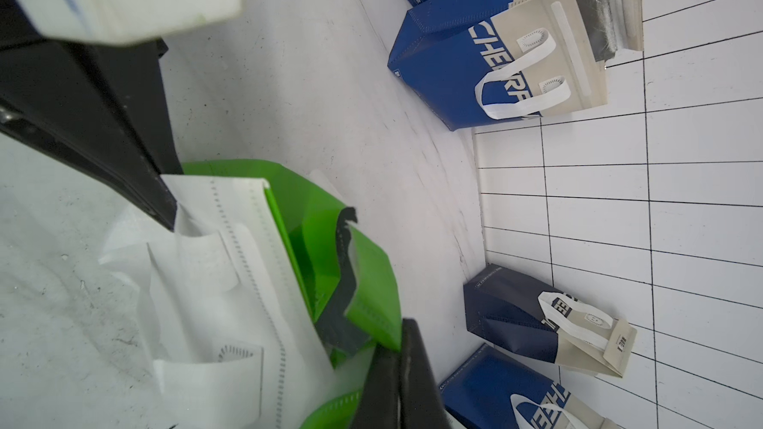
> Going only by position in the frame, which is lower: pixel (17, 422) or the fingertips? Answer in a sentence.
Pixel (17, 422) is lower in the frame.
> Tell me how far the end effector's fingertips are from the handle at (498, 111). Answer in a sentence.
Distance from the claw tips to the handle at (498, 111) is estimated at 16 inches.
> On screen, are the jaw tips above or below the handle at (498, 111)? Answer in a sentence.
The jaw tips appear below the handle at (498, 111) in the picture.
